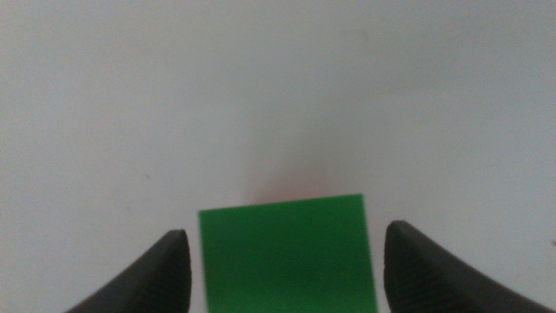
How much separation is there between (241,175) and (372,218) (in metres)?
0.07

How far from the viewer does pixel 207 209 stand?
0.21 metres

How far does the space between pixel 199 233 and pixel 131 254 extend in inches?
1.49

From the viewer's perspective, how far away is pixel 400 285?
10.8 cm

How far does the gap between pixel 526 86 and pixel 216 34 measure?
17.2 centimetres

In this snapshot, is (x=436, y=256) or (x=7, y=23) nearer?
(x=436, y=256)

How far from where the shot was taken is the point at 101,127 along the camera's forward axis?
0.717ft

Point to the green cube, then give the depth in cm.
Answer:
(287,255), 12.4 cm

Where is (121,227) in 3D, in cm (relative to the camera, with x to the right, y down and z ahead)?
(-8.6, 3.7, 21.2)

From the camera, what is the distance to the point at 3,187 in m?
0.22

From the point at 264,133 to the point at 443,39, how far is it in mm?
112

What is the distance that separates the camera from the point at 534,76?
0.701ft

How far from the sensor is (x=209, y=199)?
21.2cm

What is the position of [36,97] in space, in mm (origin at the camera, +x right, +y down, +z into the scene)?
(-138, -34, 222)

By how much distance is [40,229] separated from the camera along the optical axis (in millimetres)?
213

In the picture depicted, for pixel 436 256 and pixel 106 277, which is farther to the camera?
pixel 106 277

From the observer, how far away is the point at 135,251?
8.27 inches
